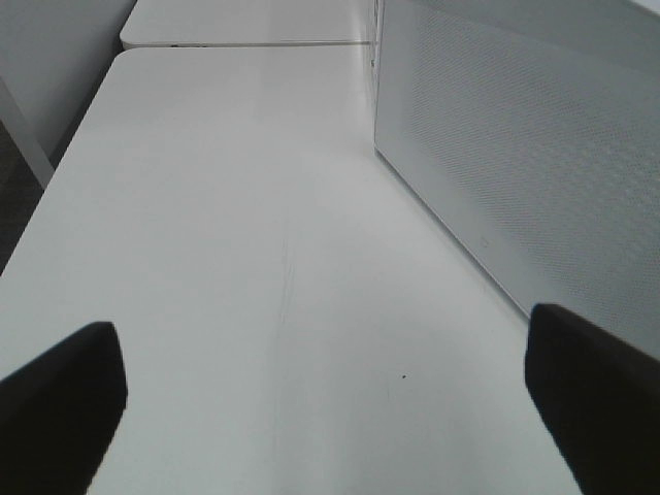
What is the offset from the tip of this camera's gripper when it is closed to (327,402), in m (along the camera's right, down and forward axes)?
(0.000, 0.098, 0.252)

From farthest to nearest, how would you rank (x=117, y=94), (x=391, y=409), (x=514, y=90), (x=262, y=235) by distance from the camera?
(x=117, y=94) → (x=262, y=235) → (x=391, y=409) → (x=514, y=90)

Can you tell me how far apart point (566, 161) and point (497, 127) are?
6.1cm

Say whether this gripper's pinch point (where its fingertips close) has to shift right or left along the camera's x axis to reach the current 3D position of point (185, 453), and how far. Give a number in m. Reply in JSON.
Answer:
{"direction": "left", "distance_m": 0.098}

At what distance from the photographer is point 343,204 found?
0.505m

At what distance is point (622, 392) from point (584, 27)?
0.243m

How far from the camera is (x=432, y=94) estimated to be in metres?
0.417

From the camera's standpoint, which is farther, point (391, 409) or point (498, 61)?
point (391, 409)

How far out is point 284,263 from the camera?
1.504ft

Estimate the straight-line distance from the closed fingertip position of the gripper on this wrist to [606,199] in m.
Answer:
0.245

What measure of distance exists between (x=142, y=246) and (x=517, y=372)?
0.339m

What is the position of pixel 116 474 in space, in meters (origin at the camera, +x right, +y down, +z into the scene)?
(-0.142, 0.167, 0.344)

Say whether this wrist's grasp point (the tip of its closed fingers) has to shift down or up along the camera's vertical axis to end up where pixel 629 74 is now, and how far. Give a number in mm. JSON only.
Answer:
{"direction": "up", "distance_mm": 107}

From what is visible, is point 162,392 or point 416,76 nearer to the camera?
point 162,392

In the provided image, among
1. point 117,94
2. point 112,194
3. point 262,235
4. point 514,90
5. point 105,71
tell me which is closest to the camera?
point 514,90

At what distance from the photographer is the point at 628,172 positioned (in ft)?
0.917

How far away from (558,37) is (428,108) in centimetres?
14.7

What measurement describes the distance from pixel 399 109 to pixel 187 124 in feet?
0.859

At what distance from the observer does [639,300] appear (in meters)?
0.303

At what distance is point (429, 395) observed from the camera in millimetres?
375

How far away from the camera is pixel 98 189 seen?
527 mm

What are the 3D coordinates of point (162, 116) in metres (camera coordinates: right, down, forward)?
(-0.197, -0.129, 0.607)

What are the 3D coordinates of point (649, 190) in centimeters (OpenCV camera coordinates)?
(17.0, -1.8, 27.2)

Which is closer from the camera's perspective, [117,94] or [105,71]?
[117,94]

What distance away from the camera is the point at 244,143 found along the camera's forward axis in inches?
22.45

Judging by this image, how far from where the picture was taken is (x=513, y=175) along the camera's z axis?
365 millimetres

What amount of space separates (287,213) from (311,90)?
20.9 centimetres
